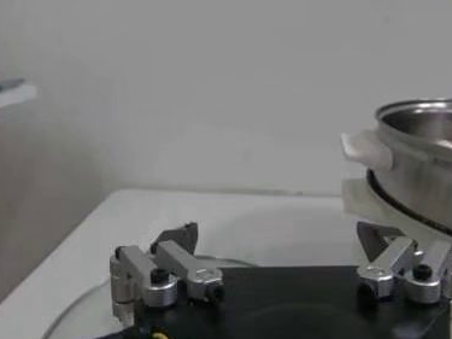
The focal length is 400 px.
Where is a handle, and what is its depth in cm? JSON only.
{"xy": [365, 150], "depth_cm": 39.2}
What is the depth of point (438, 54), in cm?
68.0
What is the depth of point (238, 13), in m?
0.681
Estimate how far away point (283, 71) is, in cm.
70.3
